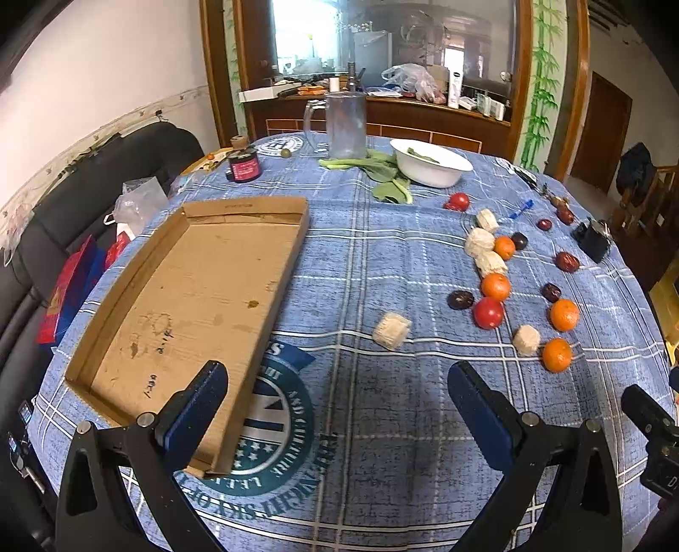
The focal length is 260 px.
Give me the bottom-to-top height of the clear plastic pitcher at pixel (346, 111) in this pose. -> Its top is 5.3 in up.
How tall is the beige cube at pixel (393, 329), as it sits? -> It stands 0.9 in high.
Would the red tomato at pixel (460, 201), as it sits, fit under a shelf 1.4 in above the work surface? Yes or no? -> Yes.
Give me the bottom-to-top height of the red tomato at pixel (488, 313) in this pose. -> Its top is 0.9 in up.
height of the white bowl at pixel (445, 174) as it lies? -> Its top is 2.2 in up.
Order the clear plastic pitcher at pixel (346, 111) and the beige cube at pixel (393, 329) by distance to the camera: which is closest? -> The beige cube is closer.
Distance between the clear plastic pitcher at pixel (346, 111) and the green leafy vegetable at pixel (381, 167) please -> They're about 5.0 in apart.
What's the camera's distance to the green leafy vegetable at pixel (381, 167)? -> Approximately 16.7 in.
